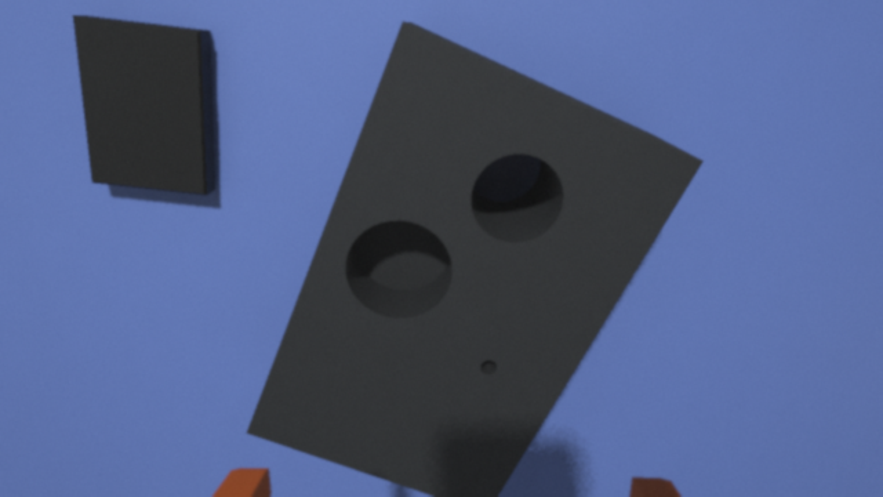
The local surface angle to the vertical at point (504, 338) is 90 deg.
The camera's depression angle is 68 deg.
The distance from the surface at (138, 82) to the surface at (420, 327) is 5 inches.
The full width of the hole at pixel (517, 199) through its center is 1 inch.
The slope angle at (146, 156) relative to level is 0 deg.
